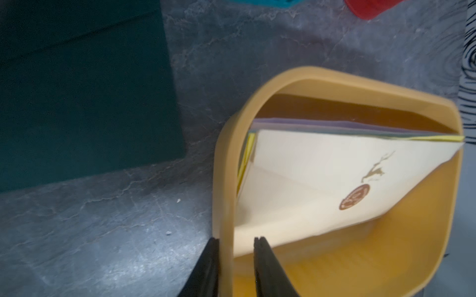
<question>vertical gripper-frame offset to the dark green envelope at <90, 118>?
[a] 58 mm up
[b] 58 mm down</question>
<answer>[a]</answer>
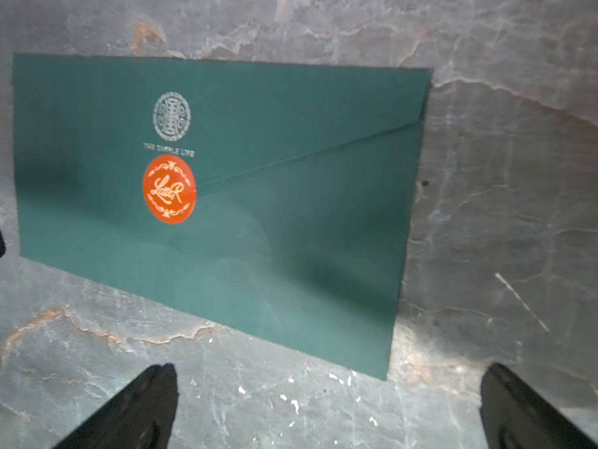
<question>vertical gripper-frame offset to the green envelope at <293, 145>?
[a] 48 mm down
[b] 48 mm up</question>
<answer>[b]</answer>
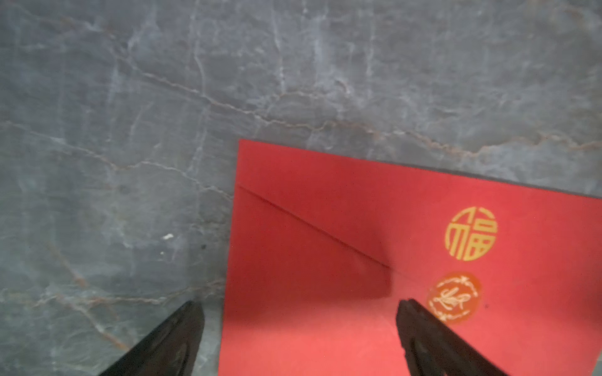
<question>vertical gripper-frame offset to the red envelope at <354, 235>?
[a] 27 mm down
[b] 27 mm up</question>
<answer>[b]</answer>
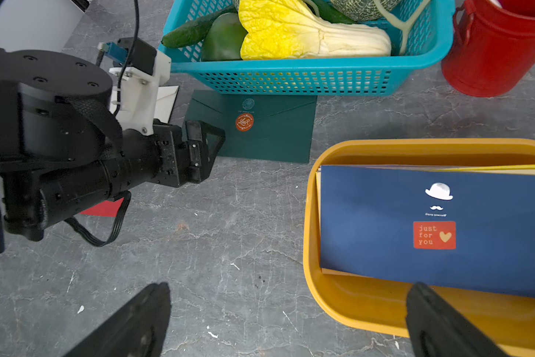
<question>vertical gripper-frame offset to the teal basket at <354, 69>?
[a] 46 mm up
[b] 46 mm down</question>
<answer>[a]</answer>
